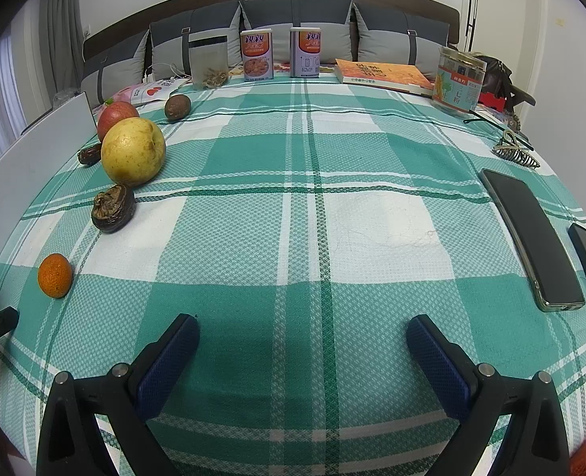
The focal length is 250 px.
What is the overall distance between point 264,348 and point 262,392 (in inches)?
0.80

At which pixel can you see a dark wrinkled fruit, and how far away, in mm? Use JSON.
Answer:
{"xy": [113, 208], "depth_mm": 146}

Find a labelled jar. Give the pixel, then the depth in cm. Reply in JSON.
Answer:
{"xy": [458, 84], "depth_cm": 28.5}

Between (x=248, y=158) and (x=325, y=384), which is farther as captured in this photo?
(x=248, y=158)

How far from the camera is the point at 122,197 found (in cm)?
15.2

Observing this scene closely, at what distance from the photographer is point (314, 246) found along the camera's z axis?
14.0 centimetres

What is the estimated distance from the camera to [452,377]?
0.059m

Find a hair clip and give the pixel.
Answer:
[514,154]

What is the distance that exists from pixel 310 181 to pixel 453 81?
35.8 cm

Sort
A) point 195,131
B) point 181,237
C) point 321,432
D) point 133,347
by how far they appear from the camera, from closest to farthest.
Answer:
1. point 321,432
2. point 133,347
3. point 181,237
4. point 195,131

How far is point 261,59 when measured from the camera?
0.395 meters

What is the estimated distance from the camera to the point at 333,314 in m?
0.112

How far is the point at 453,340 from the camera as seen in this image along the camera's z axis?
0.317ft

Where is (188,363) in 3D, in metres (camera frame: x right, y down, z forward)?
(-0.048, 0.057, 0.095)

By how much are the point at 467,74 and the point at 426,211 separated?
0.342 meters

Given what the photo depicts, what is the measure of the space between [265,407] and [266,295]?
2.17 inches

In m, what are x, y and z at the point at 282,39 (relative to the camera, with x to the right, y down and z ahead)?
(-0.063, -0.985, 0.926)

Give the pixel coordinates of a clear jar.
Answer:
(209, 64)

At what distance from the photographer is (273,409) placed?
0.082 m

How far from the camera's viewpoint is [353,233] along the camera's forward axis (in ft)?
0.479

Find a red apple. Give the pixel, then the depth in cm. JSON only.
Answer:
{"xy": [116, 116], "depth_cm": 22.8}

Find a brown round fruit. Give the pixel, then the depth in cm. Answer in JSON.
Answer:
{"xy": [177, 108], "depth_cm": 28.1}

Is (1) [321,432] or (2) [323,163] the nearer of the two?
(1) [321,432]
